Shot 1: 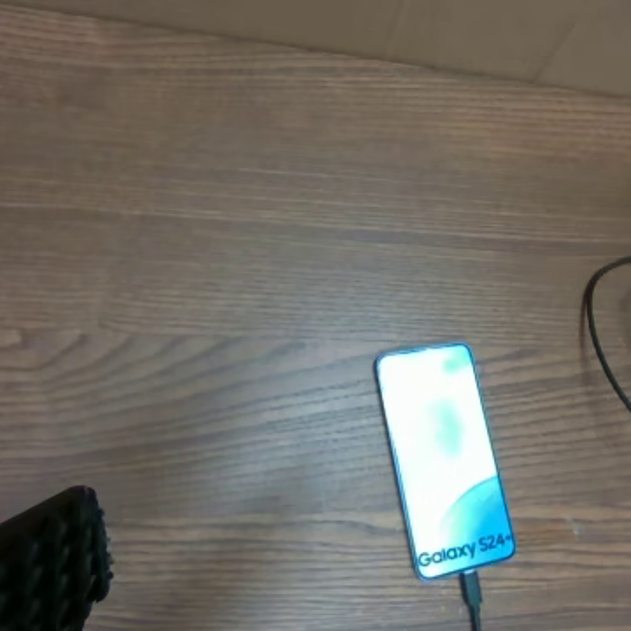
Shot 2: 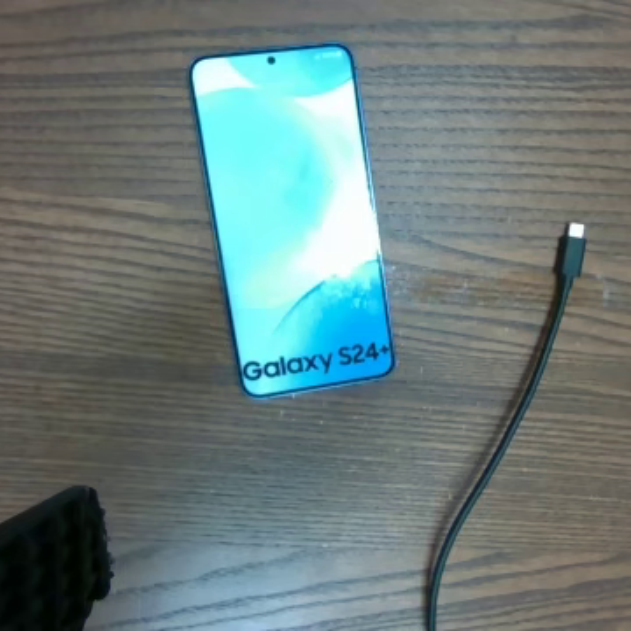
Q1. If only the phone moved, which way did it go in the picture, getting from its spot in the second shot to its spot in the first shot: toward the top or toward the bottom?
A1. Toward the bottom.

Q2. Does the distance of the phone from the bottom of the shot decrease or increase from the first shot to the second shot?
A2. Increase.

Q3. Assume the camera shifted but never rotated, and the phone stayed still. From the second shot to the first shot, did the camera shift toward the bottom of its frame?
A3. No.

